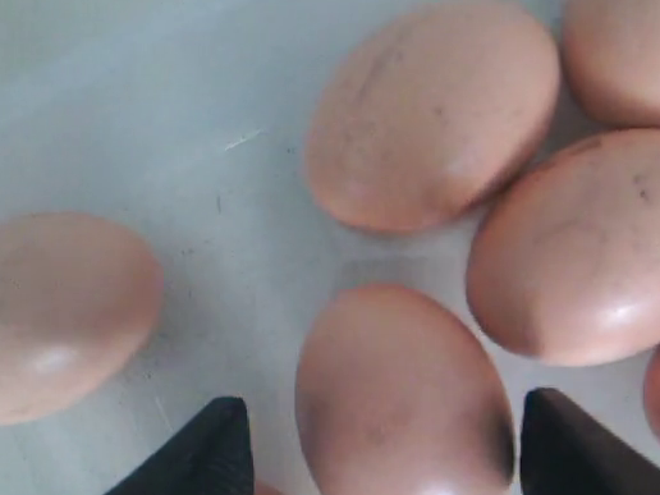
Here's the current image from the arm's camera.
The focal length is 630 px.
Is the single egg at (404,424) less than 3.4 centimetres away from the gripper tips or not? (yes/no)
Yes.
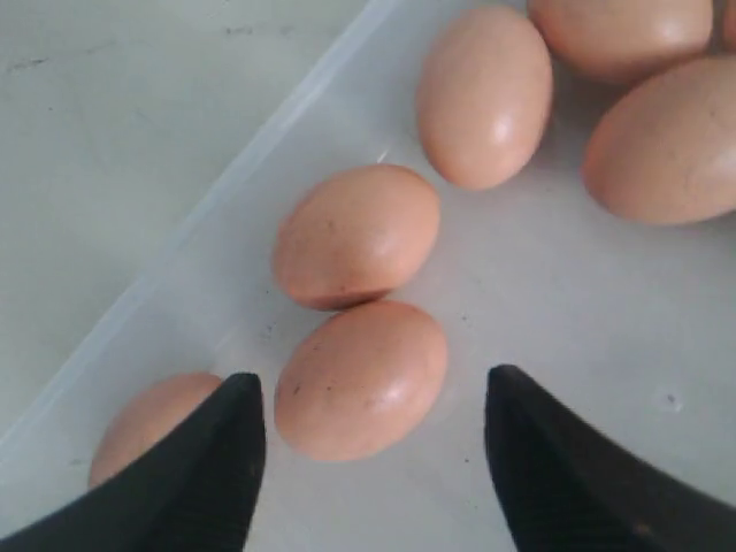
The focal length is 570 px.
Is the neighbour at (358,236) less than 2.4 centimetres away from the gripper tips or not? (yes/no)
No.
